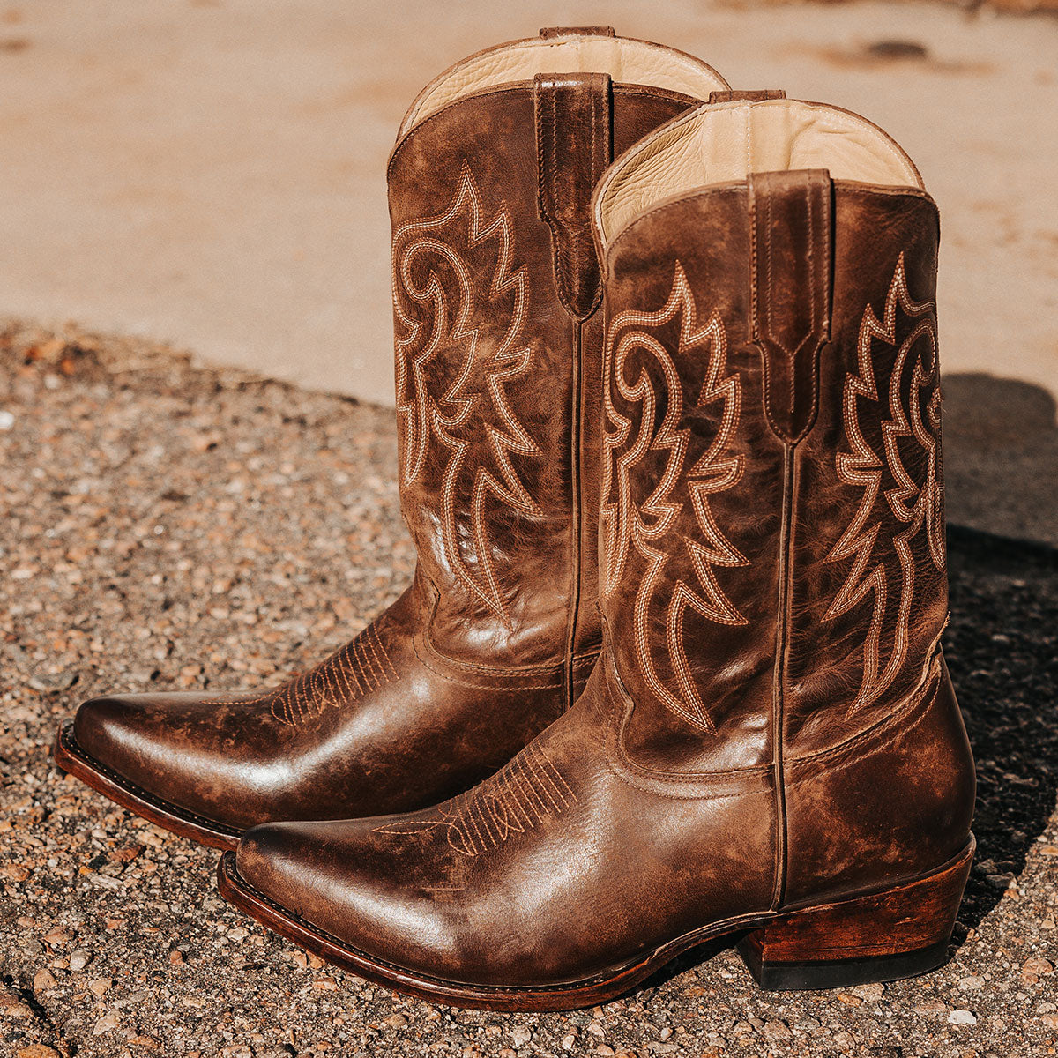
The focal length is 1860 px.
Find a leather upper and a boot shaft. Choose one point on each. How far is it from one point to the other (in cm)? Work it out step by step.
Leather upper: at (713, 607), depth ≈ 74.5 cm
Boot shaft: at (771, 434), depth ≈ 71.4 cm
Gap in the image plane ≈ 7.1 cm
Depth gap = 74.5 - 71.4 = 3.1 cm
Straight-line distance = √(gap in the image plane² + depth gap²) = √(7.1² + 3.1²) = 7.7 cm
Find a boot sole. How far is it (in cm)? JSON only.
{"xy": [762, 946], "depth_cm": 79.8}
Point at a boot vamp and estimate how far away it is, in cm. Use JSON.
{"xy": [529, 863], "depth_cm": 78.8}
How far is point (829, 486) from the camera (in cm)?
72.5
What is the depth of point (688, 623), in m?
0.751
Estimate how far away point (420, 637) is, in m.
0.891
